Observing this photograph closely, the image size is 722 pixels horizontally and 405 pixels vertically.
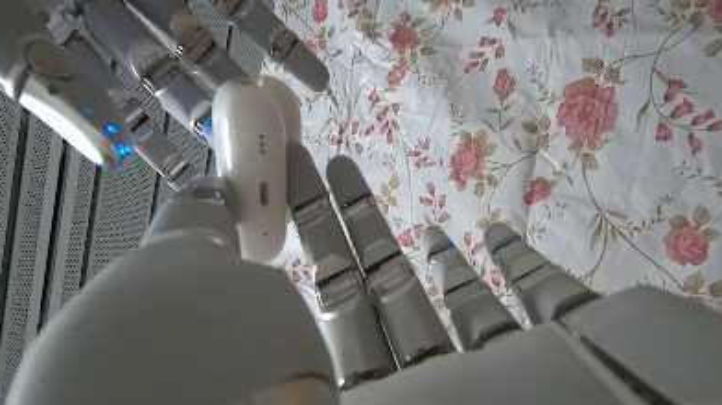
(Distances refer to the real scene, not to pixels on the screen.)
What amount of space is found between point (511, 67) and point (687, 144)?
26.3 cm

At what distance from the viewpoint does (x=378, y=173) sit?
75.0 cm

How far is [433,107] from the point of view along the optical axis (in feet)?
2.318

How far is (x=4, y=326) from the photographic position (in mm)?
1147

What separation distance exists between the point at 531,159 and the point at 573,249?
0.139 metres

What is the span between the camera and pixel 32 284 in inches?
47.02

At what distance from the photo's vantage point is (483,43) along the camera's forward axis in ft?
2.262

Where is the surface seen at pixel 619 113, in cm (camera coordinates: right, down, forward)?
(36.0, -11.2, 57.0)

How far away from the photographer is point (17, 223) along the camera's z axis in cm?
115.6

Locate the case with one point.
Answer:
[253, 170]

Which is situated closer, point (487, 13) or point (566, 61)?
point (566, 61)

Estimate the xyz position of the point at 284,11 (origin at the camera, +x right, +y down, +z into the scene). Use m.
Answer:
(-0.159, -0.366, 0.932)

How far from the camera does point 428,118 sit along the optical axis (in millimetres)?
710

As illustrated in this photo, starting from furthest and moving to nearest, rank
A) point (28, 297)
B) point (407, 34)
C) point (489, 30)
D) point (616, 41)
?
point (28, 297), point (407, 34), point (489, 30), point (616, 41)

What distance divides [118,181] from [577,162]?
1342mm

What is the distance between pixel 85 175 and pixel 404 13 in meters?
1.069

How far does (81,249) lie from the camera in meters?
1.298

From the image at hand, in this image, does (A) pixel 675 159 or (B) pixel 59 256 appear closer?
(A) pixel 675 159
